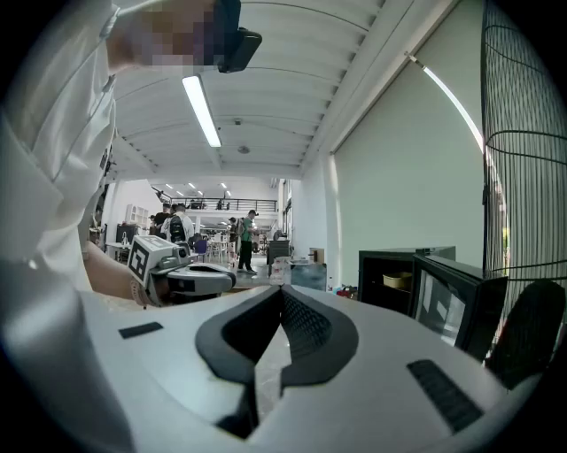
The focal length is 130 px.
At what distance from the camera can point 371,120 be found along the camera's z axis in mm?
1108

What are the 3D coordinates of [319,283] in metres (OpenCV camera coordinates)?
(0.520, 0.866, 1.745)

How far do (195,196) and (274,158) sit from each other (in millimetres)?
3376

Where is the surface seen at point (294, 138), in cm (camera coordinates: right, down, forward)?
(22.0, -151.4, 217.8)

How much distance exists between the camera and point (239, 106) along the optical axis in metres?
1.481

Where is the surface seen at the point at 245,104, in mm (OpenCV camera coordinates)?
(-505, -1627, 1461)

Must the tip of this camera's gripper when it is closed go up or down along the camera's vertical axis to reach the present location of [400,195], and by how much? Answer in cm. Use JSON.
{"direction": "up", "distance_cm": 28.7}

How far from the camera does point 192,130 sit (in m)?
1.777

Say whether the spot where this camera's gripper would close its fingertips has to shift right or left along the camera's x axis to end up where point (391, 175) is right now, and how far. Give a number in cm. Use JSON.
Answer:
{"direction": "right", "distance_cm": 101.3}

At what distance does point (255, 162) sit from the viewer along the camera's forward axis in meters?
2.945

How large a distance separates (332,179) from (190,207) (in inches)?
188.11

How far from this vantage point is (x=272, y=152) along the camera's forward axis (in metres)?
2.593

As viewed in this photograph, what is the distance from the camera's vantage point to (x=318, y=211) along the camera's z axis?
2.194 m

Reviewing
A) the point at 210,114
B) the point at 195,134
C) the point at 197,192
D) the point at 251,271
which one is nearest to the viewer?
the point at 210,114

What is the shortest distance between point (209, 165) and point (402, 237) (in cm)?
365.8

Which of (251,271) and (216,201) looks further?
(216,201)

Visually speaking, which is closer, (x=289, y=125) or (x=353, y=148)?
(x=353, y=148)

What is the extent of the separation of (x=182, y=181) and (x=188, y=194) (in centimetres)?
148.5

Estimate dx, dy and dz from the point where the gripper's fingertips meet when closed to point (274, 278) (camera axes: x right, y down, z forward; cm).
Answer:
(-14.0, 95.6, 217.9)

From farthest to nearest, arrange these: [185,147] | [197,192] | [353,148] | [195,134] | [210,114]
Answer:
[197,192] → [185,147] → [195,134] → [353,148] → [210,114]

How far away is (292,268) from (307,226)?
3.806ft

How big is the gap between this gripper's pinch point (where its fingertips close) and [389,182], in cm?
143.2

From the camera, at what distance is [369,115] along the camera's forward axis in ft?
3.635

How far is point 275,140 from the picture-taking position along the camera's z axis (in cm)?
223.4

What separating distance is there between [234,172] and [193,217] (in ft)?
9.383

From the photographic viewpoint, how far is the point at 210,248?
13.911 feet

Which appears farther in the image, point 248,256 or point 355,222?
point 248,256
